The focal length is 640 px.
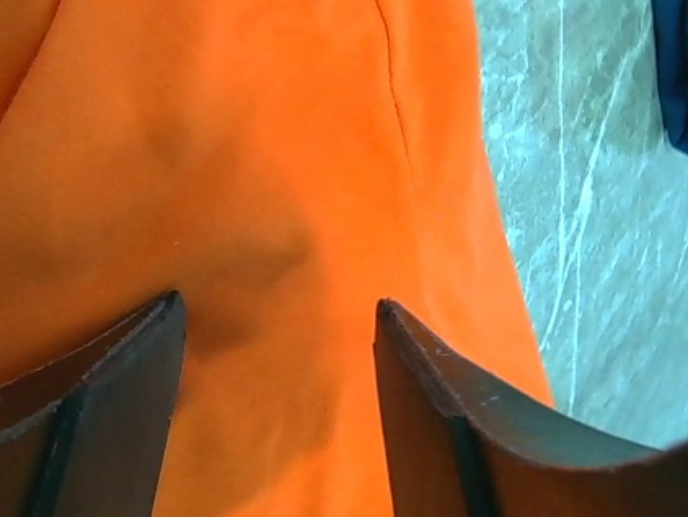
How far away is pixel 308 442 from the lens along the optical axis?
0.579 feet

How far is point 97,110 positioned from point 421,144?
102 mm

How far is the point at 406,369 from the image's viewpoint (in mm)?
113

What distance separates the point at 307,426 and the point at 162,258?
2.66 inches

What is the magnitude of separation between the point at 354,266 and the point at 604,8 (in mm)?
218

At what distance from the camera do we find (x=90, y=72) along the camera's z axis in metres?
0.112

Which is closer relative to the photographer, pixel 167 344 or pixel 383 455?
pixel 167 344

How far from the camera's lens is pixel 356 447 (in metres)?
0.189

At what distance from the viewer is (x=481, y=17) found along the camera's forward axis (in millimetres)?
231

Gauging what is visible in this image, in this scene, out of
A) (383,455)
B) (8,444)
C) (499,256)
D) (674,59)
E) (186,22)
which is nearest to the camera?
(8,444)

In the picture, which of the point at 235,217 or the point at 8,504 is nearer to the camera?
the point at 8,504

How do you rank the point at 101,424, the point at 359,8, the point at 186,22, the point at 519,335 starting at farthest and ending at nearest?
the point at 519,335 > the point at 359,8 > the point at 186,22 > the point at 101,424

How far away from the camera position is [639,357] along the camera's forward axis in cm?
42.3

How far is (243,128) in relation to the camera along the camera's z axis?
140 millimetres

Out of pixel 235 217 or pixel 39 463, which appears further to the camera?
pixel 235 217

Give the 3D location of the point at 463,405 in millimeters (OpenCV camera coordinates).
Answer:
(16, 20, 88)

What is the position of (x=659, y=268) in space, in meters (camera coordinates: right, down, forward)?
(0.203, 0.006, 0.425)

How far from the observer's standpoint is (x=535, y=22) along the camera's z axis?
26.1cm

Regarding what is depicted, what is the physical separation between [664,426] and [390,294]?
393mm

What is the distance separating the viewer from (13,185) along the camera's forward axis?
107 millimetres

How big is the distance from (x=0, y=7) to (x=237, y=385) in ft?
0.321

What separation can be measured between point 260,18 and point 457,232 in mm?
96

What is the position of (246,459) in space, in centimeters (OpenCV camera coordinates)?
(-2.5, 5.1, 16.4)
